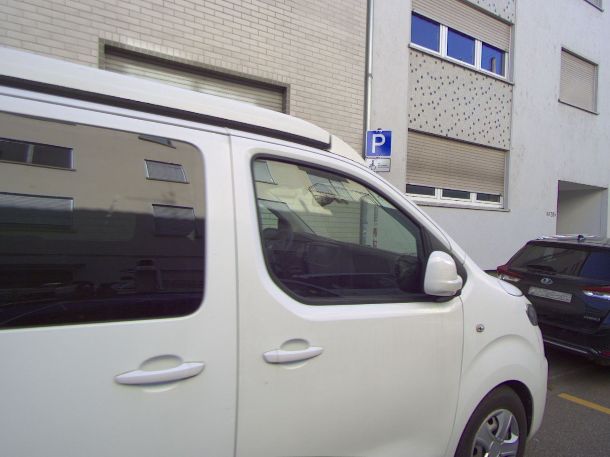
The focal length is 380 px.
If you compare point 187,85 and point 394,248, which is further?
point 394,248

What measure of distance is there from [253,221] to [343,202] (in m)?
0.43

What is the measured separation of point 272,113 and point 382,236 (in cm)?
71

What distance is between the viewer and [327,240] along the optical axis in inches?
60.4

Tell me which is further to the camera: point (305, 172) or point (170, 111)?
point (305, 172)

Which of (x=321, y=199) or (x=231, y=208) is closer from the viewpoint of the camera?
(x=231, y=208)

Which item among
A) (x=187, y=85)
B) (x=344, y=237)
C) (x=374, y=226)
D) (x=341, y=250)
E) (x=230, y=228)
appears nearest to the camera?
(x=230, y=228)

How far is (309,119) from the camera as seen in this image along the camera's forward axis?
1.57 m

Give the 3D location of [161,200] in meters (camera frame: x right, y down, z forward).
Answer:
(-0.44, -0.08, 1.18)

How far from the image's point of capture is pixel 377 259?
1.67 metres

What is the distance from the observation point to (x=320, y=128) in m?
1.46

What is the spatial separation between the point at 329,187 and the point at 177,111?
2.23 feet

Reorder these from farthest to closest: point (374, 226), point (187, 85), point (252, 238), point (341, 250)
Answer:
point (374, 226)
point (341, 250)
point (252, 238)
point (187, 85)

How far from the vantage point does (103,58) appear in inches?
43.1

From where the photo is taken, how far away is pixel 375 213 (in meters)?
1.75

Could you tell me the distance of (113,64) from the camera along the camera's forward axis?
1.09 meters

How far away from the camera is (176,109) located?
1129mm

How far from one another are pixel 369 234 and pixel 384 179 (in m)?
0.28

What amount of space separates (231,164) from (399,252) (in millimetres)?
873

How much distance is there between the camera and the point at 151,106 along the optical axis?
3.52 ft

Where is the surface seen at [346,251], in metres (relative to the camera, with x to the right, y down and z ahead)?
(0.17, 0.09, 1.55)

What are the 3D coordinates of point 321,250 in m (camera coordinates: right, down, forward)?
(0.07, 0.09, 1.56)

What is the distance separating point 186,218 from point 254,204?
0.81ft
